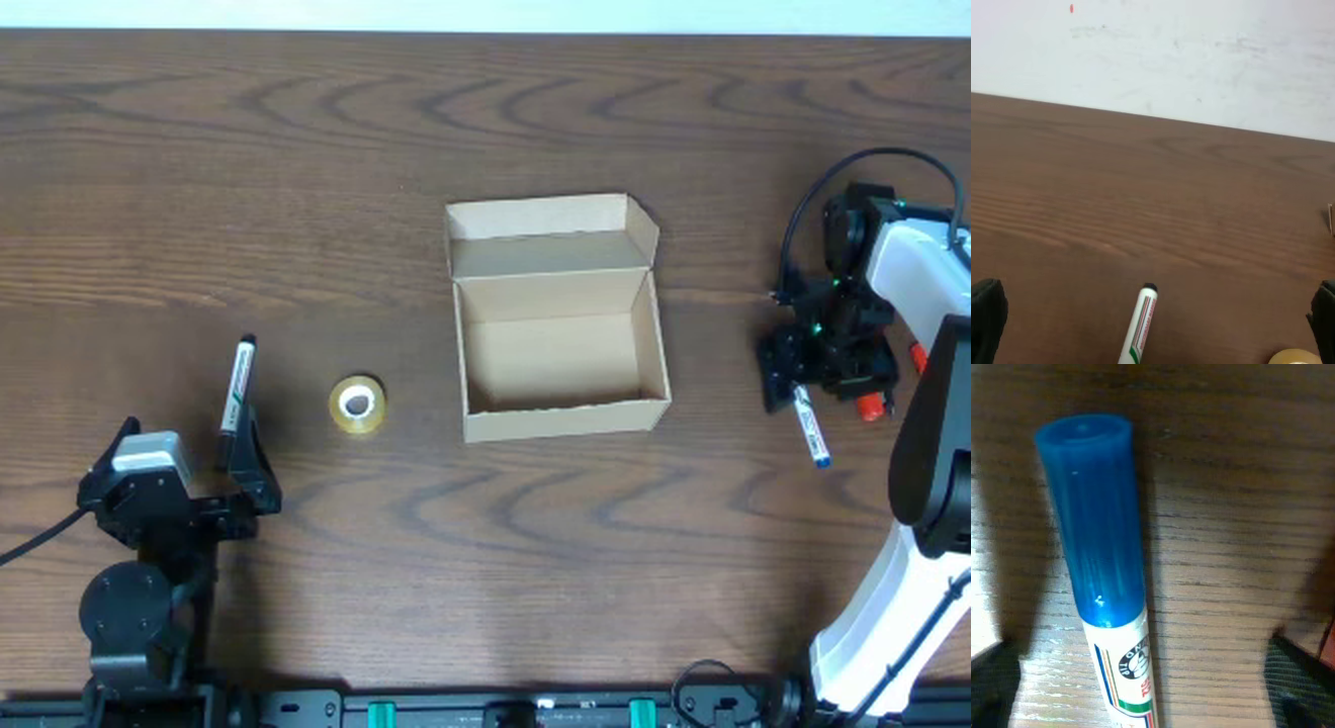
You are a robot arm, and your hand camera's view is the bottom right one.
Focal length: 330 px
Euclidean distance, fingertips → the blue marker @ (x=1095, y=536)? Around 0.055 m
